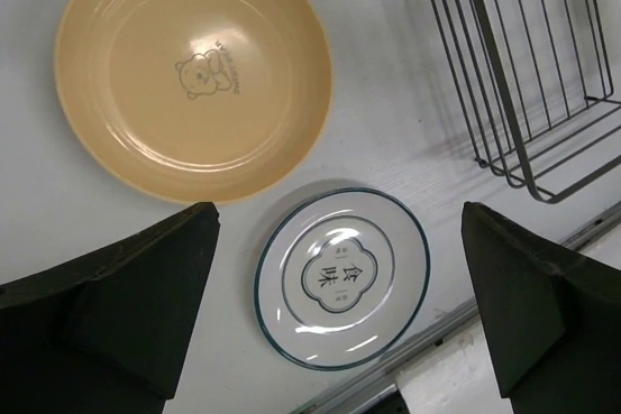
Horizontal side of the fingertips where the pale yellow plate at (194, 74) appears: left
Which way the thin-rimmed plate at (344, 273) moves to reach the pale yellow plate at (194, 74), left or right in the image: left.
